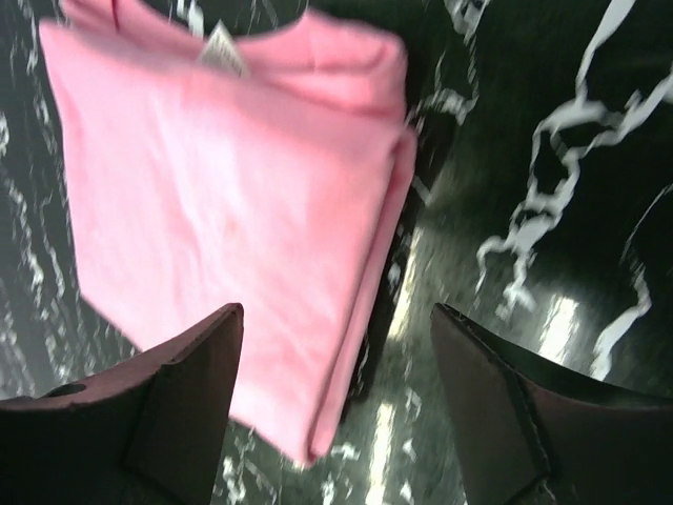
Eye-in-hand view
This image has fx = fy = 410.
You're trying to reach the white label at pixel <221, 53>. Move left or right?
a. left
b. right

a.

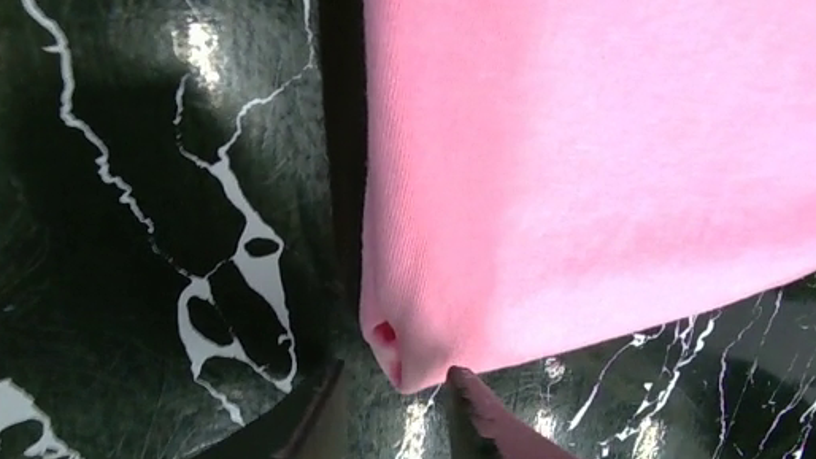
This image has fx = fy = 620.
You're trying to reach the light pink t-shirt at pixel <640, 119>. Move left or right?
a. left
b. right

b.

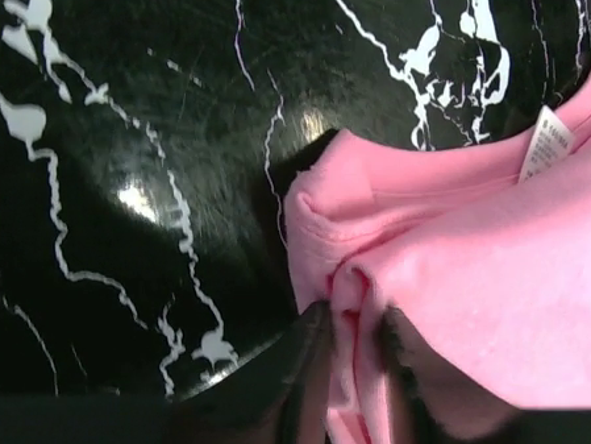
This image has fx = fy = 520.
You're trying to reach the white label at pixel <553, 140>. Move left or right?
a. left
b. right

b.

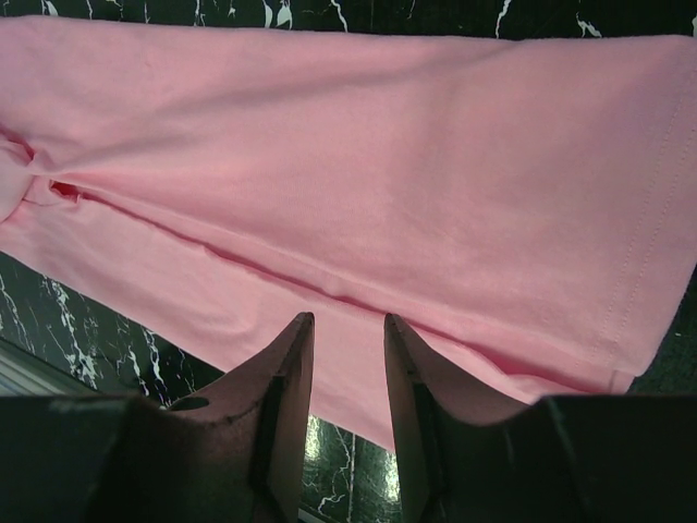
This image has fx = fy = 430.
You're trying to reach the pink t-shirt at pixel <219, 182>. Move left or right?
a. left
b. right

a.

